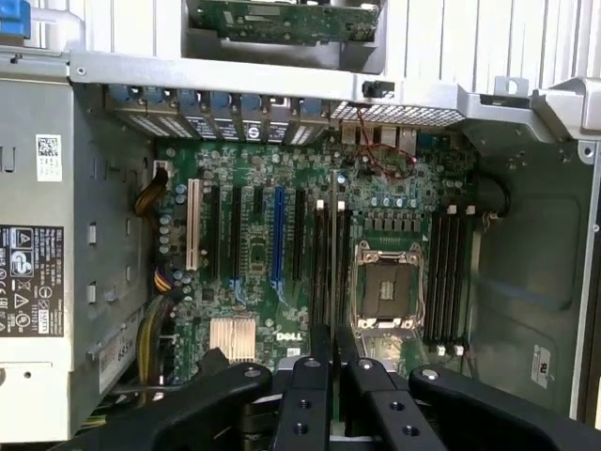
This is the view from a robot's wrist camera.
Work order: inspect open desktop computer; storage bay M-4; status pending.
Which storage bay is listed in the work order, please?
The work order lists storage bay M-4.
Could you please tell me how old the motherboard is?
I'm sorry, but I can't tell the motherboard's age from this photo.
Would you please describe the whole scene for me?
The photo looks down into an open computer case with a green Dell motherboard inside. There are expansion slots, memory slots, a processor socket area and bundles of cables, with a metal unit carrying labels on the left. A black gripper reaches in from the bottom, and another green circuit board is visible beyond the top of the case.
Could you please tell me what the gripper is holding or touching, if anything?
The gripper appears to be holding a thin, flat strip seen edge-on between its black fingers.
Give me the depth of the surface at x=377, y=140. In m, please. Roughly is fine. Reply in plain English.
About 0.36 meters from the camera.
